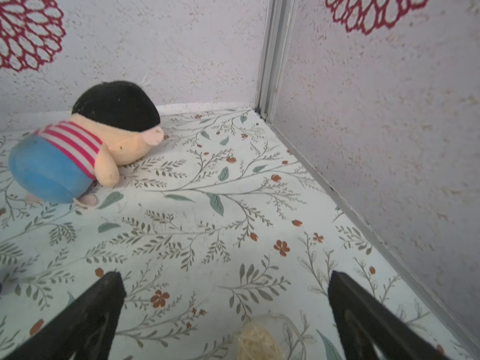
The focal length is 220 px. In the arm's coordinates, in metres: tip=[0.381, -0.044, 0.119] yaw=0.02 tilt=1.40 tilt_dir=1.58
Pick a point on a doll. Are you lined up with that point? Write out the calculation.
Doll: pixel (80, 154)
Going straight down, the gripper lands: below the picture
Offset right in the picture ≈ -0.161 m
Offset up in the picture ≈ 0.149 m
Picture right, in the arm's axes = (cos(yaw), sin(yaw)) = (cos(0.02), sin(0.02)) = (1.000, 0.020)
Picture up, in the arm's axes = (-sin(yaw), cos(yaw)) = (-0.020, 1.000)
Move = offset right × picture right + offset up × picture up = -0.161 × (1.000, 0.020) + 0.149 × (-0.020, 1.000) = (-0.164, 0.146) m
Goal = tip + move = (0.381, -0.044) + (-0.164, 0.146) = (0.217, 0.102) m
Length of the move = √((-0.164)² + 0.146²) = 0.220 m
Lined up (within 0.02 m)? 0.220 ≥ 0.02, so no
